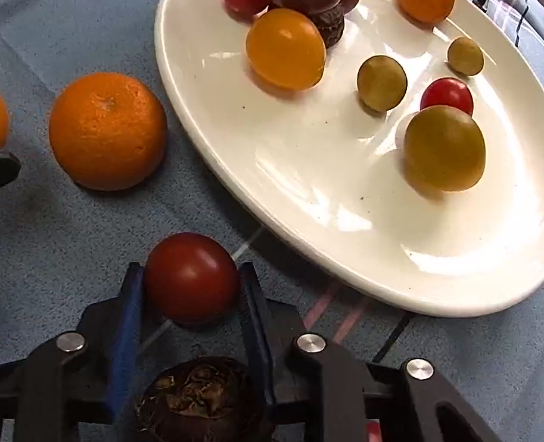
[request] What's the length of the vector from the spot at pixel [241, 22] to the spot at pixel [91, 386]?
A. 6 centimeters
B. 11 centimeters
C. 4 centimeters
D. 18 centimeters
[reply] D.
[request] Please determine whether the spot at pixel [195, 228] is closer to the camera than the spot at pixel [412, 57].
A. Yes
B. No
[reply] A.
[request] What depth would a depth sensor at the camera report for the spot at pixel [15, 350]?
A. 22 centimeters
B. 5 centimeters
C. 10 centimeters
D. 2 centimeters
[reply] C.
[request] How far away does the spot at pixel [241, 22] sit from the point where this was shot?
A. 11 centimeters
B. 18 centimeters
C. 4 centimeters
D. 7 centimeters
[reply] B.
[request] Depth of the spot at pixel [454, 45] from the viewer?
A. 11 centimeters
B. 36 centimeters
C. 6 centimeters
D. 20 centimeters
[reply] D.
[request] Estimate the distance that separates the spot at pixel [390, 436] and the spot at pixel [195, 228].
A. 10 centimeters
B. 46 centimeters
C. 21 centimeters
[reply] A.
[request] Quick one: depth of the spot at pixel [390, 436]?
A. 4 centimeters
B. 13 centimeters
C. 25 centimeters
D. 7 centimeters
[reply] D.
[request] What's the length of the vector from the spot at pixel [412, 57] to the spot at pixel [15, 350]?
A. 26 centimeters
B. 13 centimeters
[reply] A.
